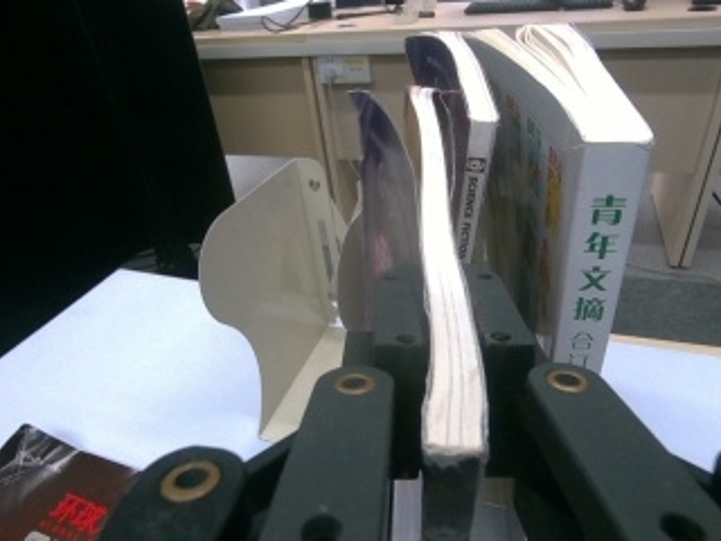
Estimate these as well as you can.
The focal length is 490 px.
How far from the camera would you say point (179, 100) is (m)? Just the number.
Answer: 1.38
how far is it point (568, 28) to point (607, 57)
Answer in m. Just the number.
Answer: 1.23
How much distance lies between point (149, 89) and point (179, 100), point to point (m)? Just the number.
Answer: 0.08
